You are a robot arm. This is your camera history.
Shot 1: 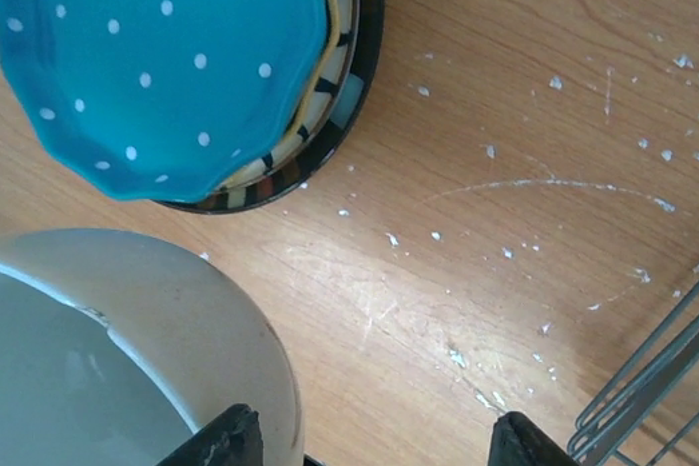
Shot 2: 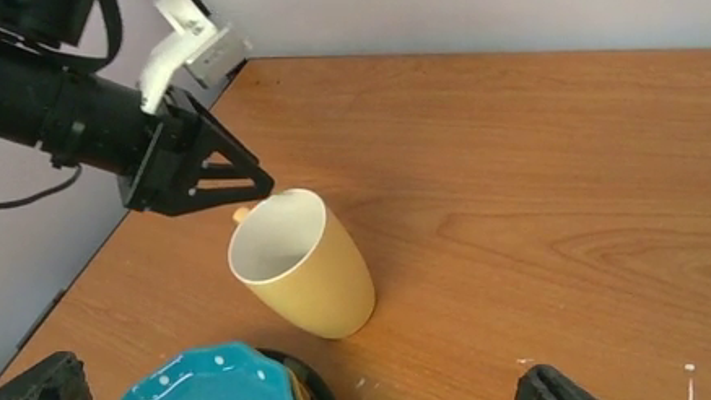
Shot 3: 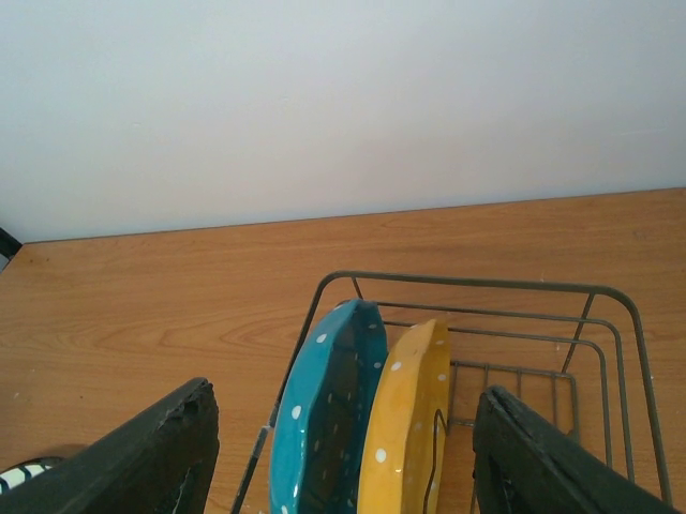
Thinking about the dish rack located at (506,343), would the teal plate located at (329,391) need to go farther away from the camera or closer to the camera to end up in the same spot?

Farther

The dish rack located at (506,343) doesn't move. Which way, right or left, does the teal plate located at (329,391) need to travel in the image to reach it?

Right

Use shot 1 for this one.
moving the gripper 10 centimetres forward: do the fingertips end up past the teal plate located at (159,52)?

No

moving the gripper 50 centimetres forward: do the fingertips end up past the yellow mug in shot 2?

Yes

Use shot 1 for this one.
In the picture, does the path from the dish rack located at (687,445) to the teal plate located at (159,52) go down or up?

Up

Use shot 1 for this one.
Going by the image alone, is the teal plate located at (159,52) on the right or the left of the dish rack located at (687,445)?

Left

